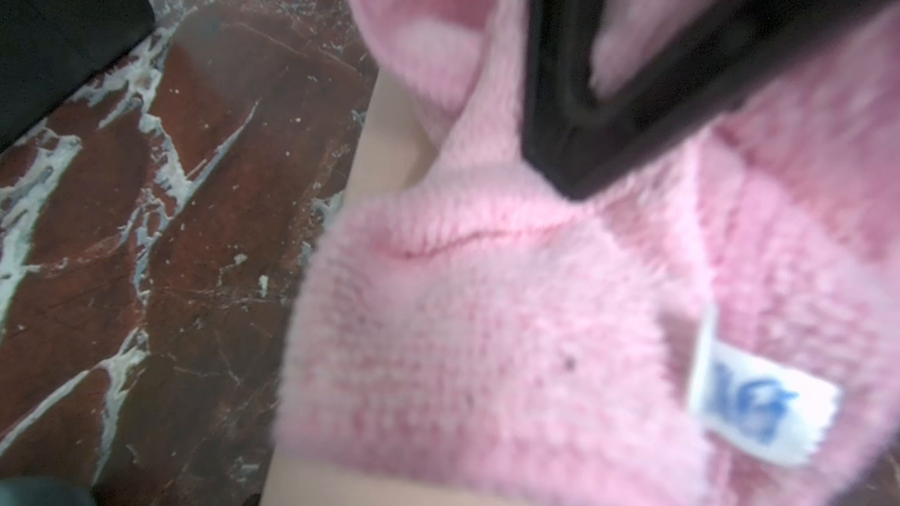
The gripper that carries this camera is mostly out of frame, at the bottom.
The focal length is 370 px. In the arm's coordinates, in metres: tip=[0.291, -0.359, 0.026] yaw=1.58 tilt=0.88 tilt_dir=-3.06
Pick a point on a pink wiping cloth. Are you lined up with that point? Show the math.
Pink wiping cloth: pixel (807, 239)
Going straight down, the gripper lands at: (427, 501)
Gap right in the image ~ 0.059 m
Gap up in the image ~ 0.035 m
Image right, in the arm's axes = (cos(yaw), sin(yaw)) = (cos(1.58), sin(1.58)) = (-0.009, 1.000)
Image up, in the arm's axes = (-sin(yaw), cos(yaw)) = (-1.000, -0.009)
Move = gap right * image right + gap up * image up = 0.059 * (-0.009, 1.000) + 0.035 * (-1.000, -0.009) = (-0.036, 0.059) m
New position = tip + move = (0.291, -0.359) + (-0.036, 0.059) = (0.255, -0.300) m
Length of the move = sqrt((-0.036)**2 + 0.059**2) = 0.069 m
Lined up (within 0.02 m)? 0.069 >= 0.02, so no
